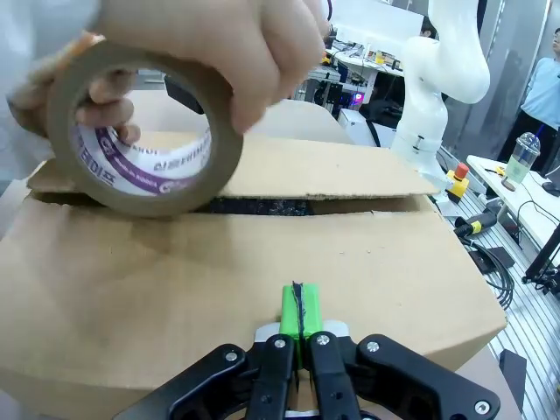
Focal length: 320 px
What's nearer the camera in this picture, point 362,125 or the box at pixel 263,262?
=> The box at pixel 263,262
How far is the roll at pixel 144,201 from me, looking through this camera? Give it in centimeters.
=> 16.4cm
Let me know the depth of point 174,341. Give it in centimeters.
=> 13.0cm
Q: distance between the box at pixel 263,262 and the roll at pixel 144,201? Give it in centimeters.
=> 7.5cm
Which is nearer in depth, point 281,184 or point 543,101?
=> Point 281,184
Answer this for the image: point 504,28 closer to the camera than point 520,206? Return a boolean.
=> False
